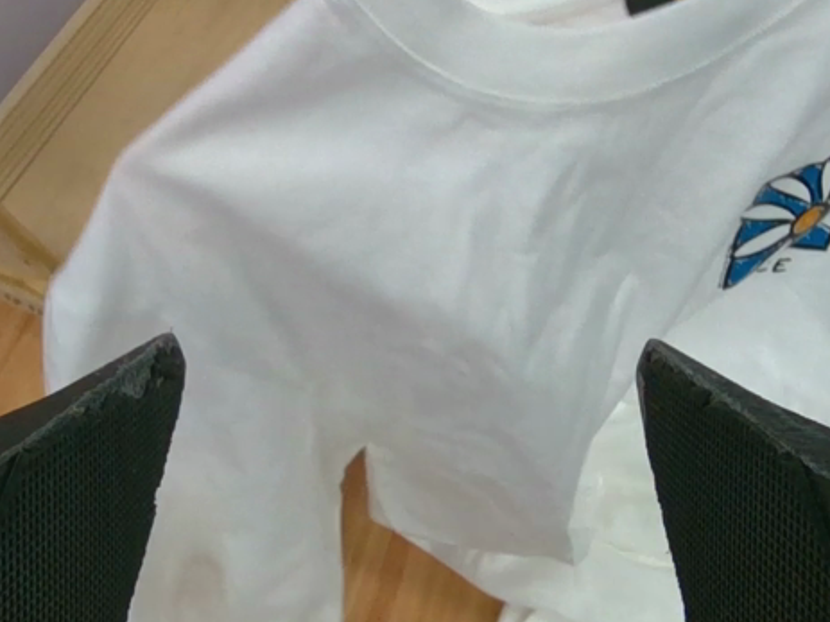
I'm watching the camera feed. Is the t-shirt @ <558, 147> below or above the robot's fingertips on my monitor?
above
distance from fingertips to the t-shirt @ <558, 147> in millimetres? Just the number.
139
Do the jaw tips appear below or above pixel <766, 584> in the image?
above
